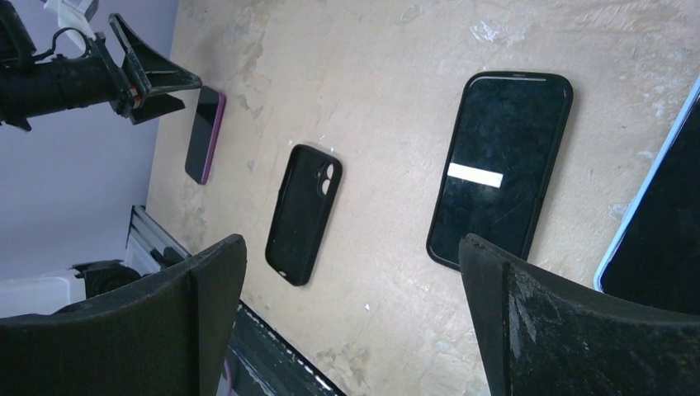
The axial distance from the jaws to the black phone case located at x=302, y=208 is 17 centimeters.
Lining my fingers up with the black phone case located at x=302, y=208 takes a sideways move of 6 centimeters to the left.
